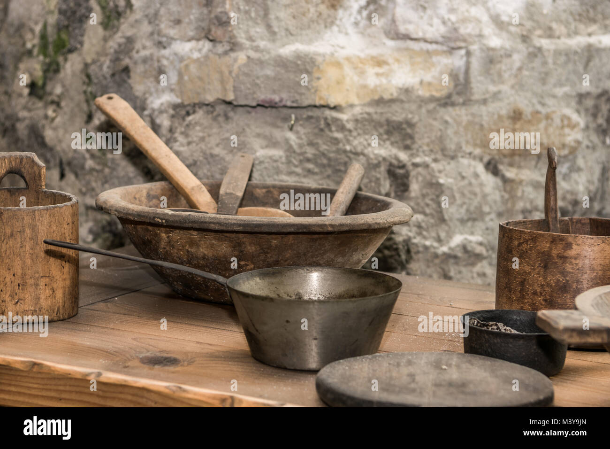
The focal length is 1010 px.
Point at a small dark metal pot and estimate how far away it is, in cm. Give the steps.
Position in the image: (514, 343)
Opposite edges: (460, 318), (565, 358)
Size in pixels = sqrt((565 - 460)^2 + (358 - 318)^2) = 112 px
Real size: about 12.4 cm
Depth = focal length * real size / size in pixels = 1010 * 12.4 / 112 = 111.8 cm
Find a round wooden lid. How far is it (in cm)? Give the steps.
Position in the image: (430, 382)
Opposite edges: (315, 380), (551, 383)
Size in pixels = sqrt((551 - 315)^2 + (383 - 380)^2) = 236 px
Real size: about 24.4 cm
Depth = focal length * real size / size in pixels = 1010 * 24.4 / 236 = 104.4 cm
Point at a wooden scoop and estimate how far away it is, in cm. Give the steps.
Position in the image: (173, 161)
Opposite edges: (95, 103), (285, 216)
Size in pixels = sqrt((285 - 95)^2 + (216 - 103)^2) = 221 px
Real size: about 33.5 cm
Depth = focal length * real size / size in pixels = 1010 * 33.5 / 221 = 153.1 cm
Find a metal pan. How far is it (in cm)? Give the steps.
Position in the image: (300, 308)
Opposite edges: (46, 243), (385, 325)
Size in pixels = sqrt((385 - 46)^2 + (325 - 243)^2) = 349 px
Real size: about 39.1 cm
Depth = focal length * real size / size in pixels = 1010 * 39.1 / 349 = 113.2 cm
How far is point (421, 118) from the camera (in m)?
1.73
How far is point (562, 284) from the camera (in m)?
1.20
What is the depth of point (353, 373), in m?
1.05
